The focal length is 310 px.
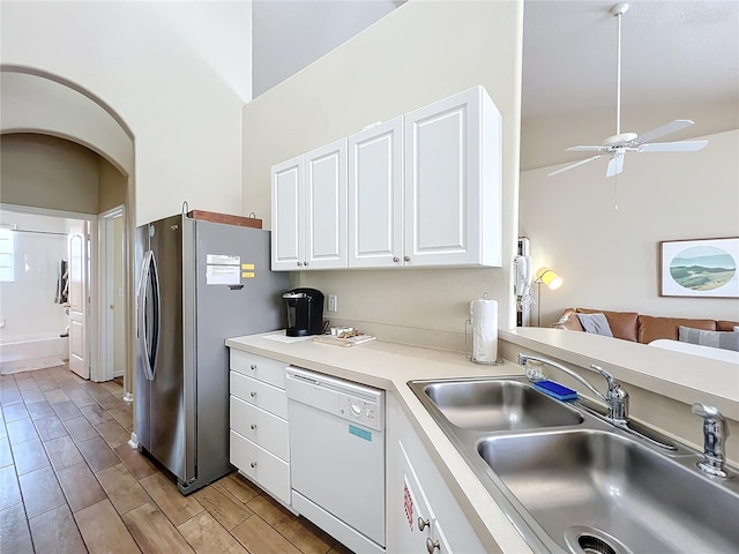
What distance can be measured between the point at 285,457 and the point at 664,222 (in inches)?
201

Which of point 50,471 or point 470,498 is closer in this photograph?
point 470,498

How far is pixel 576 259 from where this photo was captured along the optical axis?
4602 millimetres

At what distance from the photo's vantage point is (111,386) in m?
3.79

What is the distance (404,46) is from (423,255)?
57.3 inches

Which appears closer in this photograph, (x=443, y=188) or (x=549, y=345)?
(x=549, y=345)

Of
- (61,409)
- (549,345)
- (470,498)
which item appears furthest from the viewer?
(61,409)

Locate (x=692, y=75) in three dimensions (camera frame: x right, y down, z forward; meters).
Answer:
(3.51, -2.19, 3.40)

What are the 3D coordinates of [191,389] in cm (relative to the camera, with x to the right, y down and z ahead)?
(-109, 69, 191)

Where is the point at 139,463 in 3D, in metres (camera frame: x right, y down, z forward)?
(-1.65, 1.34, 2.24)

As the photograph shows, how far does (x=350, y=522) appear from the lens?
1.43 meters

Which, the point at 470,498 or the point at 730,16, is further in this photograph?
the point at 730,16

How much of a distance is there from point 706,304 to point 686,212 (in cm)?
113

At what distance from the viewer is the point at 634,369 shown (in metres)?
0.88

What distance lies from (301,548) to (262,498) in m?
0.47

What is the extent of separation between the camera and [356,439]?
4.57 feet

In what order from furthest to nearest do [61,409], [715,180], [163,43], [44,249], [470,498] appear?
[44,249]
[715,180]
[61,409]
[163,43]
[470,498]

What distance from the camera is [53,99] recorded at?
2.89 metres

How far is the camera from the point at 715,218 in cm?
371

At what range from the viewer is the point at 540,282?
4.74 meters

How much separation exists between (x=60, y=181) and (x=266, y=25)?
10.3 feet

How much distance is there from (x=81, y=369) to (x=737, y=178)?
839 centimetres

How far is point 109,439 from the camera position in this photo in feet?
8.43
